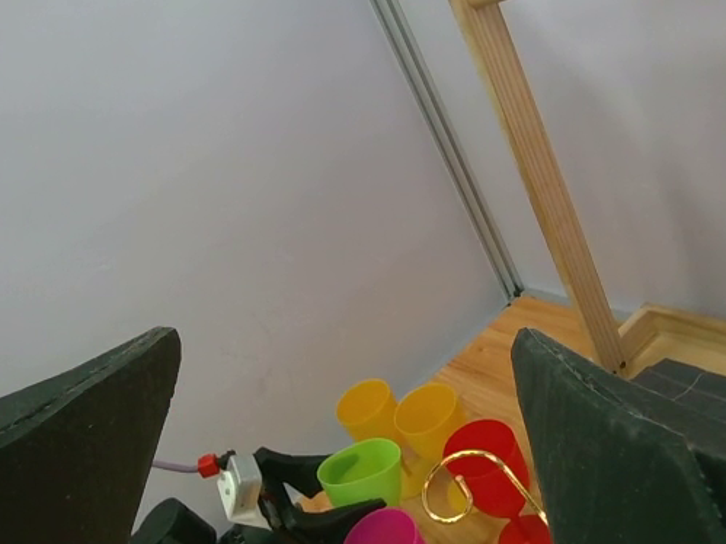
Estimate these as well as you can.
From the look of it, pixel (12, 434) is 8.2 cm from the camera.
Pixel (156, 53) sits 78.4 cm from the camera.
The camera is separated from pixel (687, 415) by 8.9 cm.
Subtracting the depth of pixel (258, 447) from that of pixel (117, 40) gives -20.3 cm.
